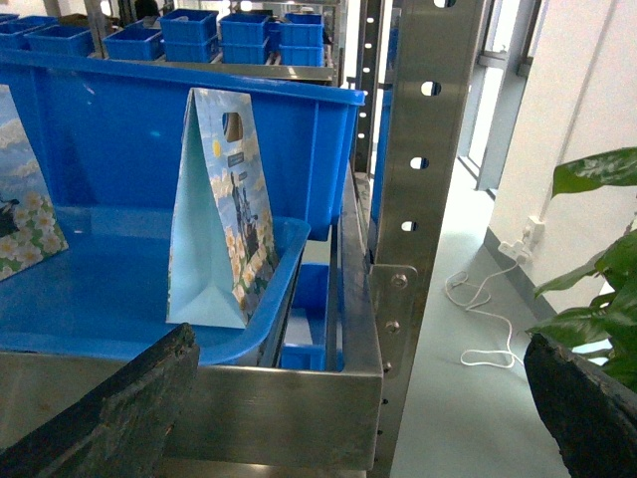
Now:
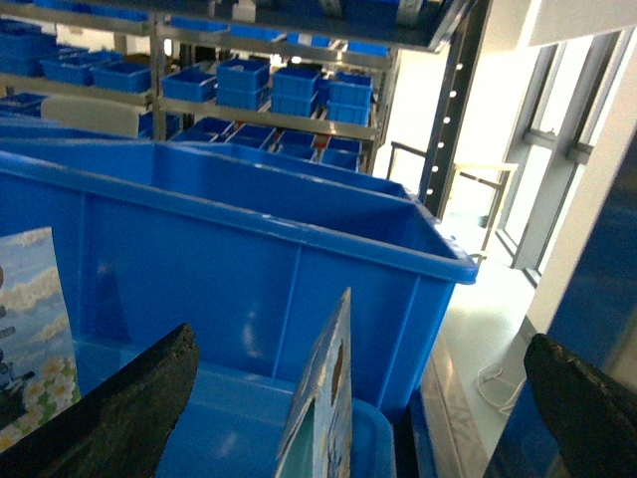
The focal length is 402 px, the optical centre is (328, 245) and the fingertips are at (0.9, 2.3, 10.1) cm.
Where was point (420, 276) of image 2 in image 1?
[318, 102]
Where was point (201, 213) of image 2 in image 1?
[134, 72]
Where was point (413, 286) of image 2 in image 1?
[314, 112]
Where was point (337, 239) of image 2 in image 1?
[249, 82]
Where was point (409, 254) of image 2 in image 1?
[307, 86]
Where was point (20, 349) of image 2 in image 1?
[3, 178]
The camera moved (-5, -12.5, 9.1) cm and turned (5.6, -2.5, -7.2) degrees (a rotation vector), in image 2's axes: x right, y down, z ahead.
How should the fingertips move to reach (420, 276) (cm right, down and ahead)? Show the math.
Same point in image 1: (318, 102)
Lens distortion: small
Corrected for the turn = (318, 102) rotated by (-5.6, 2.5, 7.2) degrees = (351, 146)
Disparity in y = 146 - 276 = -130 px
Pixels from centre = 146 - 245 = -99 px
Depth = (focal length × move down - pixels from centre × move ahead) / disparity = (402 × (-12.5) - (-99) × 9.1) / (-130) = (-5025 - (-900.9)) / (-130) = -4124.1 / (-130) = 31.7 cm
Right of the camera = (x - centre x) × depth / focal length = (420 - 328) × 31.7 / 402 = 7.3 cm
Down from the camera = (y - centre y) × depth / focal length = (276 - 245) × 31.7 / 402 = 2.4 cm
From the fingertips = (right, down, depth) - fingertips = (7.3, 2.4, 31.7) - (0.9, 2.3, 10.1) = (6.4, 0.1, 21.6) cm
Would closing now pinch that exact spot? no
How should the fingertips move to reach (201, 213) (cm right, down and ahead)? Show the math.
Same point in image 1: (134, 72)
Lens distortion: small
Corrected for the turn = (134, 72) rotated by (-5.6, 2.5, 7.2) degrees = (181, 99)
Disparity in y = 99 - 213 = -114 px
Pixels from centre = 99 - 245 = -146 px
Depth = (focal length × move down - pixels from centre × move ahead) / disparity = (402 × (-12.5) - (-146) × 9.1) / (-114) = (-5025 - (-1328.6)) / (-114) = -3696.4 / (-114) = 32.4 cm
Right of the camera = (x - centre x) × depth / focal length = (201 - 328) × 32.4 / 402 = -10.2 cm
Down from the camera = (y - centre y) × depth / focal length = (213 - 245) × 32.4 / 402 = -2.6 cm
From the fingertips = (right, down, depth) - fingertips = (-10.2, -2.6, 32.4) - (0.9, 2.3, 10.1) = (-11.1, -4.9, 22.3) cm
Would closing now pinch that exact spot? no
